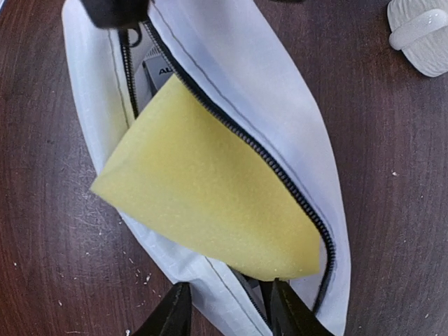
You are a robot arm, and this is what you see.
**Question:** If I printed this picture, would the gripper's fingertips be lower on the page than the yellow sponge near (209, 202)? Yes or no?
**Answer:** yes

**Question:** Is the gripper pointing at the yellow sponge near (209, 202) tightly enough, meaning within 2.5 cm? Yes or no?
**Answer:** no

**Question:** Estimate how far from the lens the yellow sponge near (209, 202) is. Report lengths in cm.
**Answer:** 7.7

